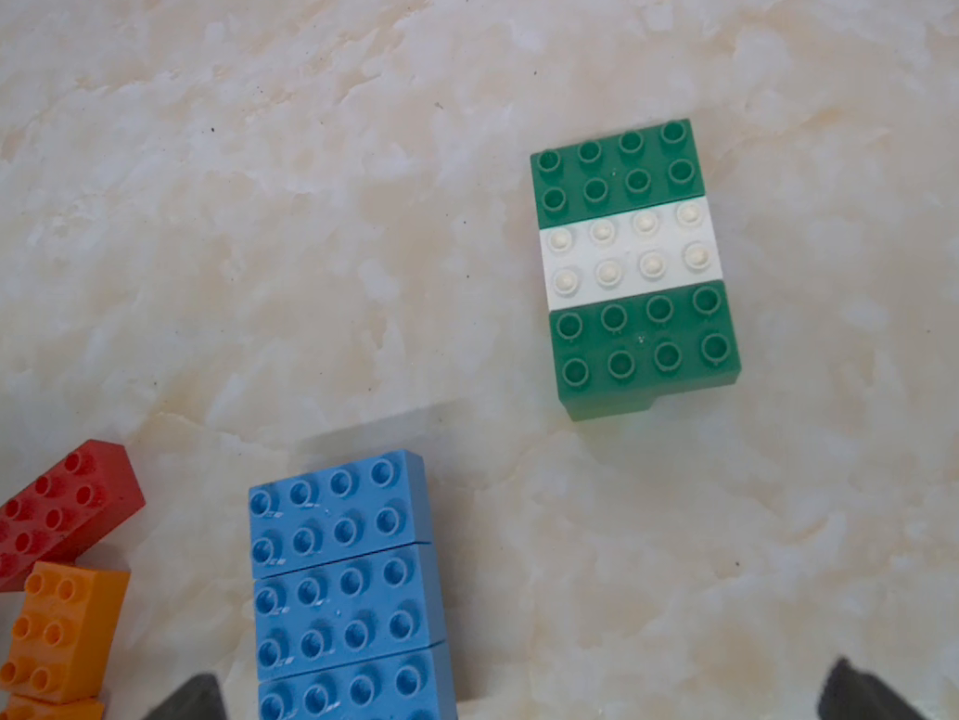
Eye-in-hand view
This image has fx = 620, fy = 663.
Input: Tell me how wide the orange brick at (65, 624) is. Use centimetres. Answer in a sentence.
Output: The estimated width of the orange brick at (65, 624) is 4.0 centimetres.
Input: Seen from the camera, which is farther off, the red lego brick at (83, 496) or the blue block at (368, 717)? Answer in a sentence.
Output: Of the red lego brick at (83, 496) and the blue block at (368, 717), the one with the larger depth is the red lego brick.
